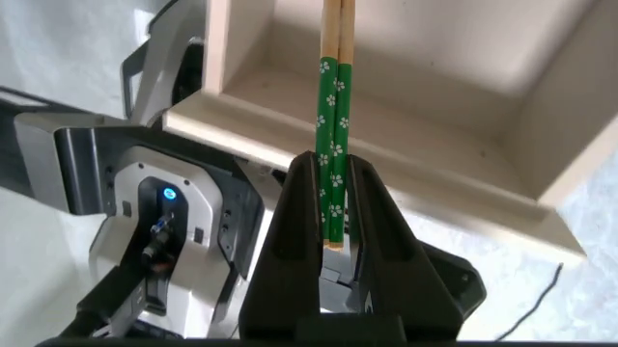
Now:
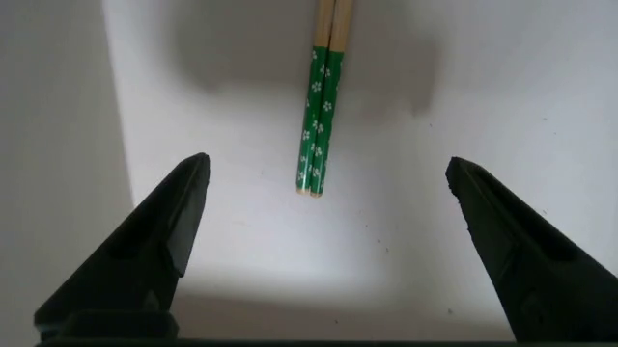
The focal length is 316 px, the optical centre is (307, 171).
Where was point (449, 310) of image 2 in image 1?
[432, 71]
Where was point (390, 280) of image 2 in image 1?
[403, 43]
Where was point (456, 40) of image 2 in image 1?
out of view
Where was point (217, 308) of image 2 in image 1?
[301, 49]
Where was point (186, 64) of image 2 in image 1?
out of view
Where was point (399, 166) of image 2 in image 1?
out of view
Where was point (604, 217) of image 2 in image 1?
[530, 16]
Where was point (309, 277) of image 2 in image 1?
[358, 33]
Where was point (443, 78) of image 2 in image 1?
out of view
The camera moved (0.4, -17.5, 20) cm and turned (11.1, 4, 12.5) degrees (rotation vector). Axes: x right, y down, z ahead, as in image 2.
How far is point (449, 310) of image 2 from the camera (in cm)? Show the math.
Same point in image 1: (432, 71)
Lens distortion: small
Without the rotation = (432, 71) rotated by (-11.1, -4, -12.5) degrees = (386, 116)
Disparity in y = 116 - 310 = -194 px
Pixels from centre = 116 - 171 = -55 px
Depth = (focal length · move down - pixels from centre · move ahead) / disparity = (316 · (-17.5) - (-55) · 20) / (-194) = (-5530 - (-1100)) / (-194) = -4430 / (-194) = 22.8 cm
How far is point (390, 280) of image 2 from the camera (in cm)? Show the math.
Same point in image 1: (403, 43)
Lens distortion: small
Without the rotation = (403, 43) rotated by (-11.1, -4, -12.5) degrees = (353, 97)
Disparity in y = 97 - 280 = -183 px
Pixels from centre = 97 - 171 = -74 px
Depth = (focal length · move down - pixels from centre · move ahead) / disparity = (316 · (-17.5) - (-74) · 20) / (-183) = (-5530 - (-1480)) / (-183) = -4050 / (-183) = 22.1 cm
